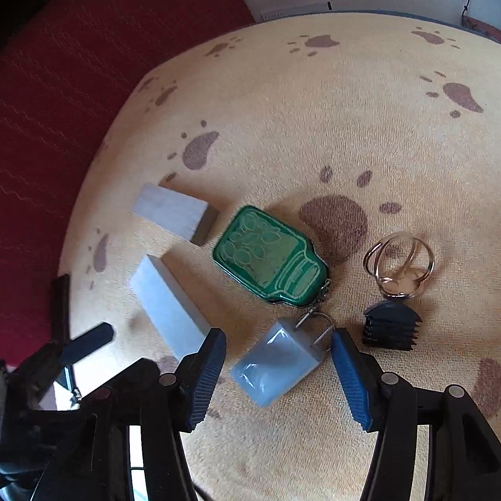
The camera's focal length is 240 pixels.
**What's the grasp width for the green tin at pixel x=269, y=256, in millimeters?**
41 mm.

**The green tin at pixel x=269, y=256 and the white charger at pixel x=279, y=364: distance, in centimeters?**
5.6 cm.

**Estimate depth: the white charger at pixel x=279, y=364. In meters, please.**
0.113 m.

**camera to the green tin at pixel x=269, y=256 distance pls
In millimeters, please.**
126 mm.

